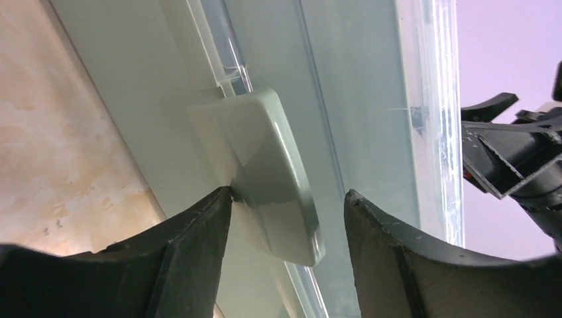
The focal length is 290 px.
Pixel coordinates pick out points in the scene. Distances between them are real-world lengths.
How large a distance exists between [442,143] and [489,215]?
68.1 cm

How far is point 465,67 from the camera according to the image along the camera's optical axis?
1.963ft

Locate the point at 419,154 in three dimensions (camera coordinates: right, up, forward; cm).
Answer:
(7.3, 0.3, 15.6)

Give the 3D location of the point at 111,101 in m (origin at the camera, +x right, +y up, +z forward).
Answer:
(-0.117, 0.039, 0.190)

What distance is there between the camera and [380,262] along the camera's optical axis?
92 millimetres

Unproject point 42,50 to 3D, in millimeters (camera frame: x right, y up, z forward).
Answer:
(-145, 65, 169)

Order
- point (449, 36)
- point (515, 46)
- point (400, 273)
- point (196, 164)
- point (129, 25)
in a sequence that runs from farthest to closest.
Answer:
point (515, 46)
point (196, 164)
point (129, 25)
point (449, 36)
point (400, 273)

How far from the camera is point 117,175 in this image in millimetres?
204

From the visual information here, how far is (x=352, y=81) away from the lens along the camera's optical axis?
0.151 meters

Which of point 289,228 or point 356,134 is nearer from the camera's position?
point 289,228

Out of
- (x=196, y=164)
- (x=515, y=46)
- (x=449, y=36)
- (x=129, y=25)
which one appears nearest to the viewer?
(x=449, y=36)

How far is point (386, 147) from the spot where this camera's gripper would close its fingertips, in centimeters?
6.4

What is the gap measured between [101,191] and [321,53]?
16.9 centimetres

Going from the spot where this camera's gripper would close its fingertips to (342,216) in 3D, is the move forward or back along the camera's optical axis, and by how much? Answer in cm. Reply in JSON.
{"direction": "forward", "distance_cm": 4.1}

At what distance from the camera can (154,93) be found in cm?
17.1

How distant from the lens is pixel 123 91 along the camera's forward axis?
7.08 inches

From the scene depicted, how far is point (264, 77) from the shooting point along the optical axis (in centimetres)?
16.1

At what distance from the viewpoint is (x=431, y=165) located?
15.2 cm

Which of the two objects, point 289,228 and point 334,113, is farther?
point 334,113

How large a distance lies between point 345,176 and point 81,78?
0.606ft

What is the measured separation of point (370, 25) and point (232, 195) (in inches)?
4.37

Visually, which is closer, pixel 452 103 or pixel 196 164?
pixel 452 103

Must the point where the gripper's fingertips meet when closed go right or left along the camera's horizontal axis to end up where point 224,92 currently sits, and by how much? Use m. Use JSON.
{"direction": "left", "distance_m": 0.031}

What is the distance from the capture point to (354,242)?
0.408 ft

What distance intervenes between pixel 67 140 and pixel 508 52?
72.8cm

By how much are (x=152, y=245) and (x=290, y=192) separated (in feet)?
0.215

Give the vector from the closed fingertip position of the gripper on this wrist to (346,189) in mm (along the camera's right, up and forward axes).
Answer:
(39, 0, 34)
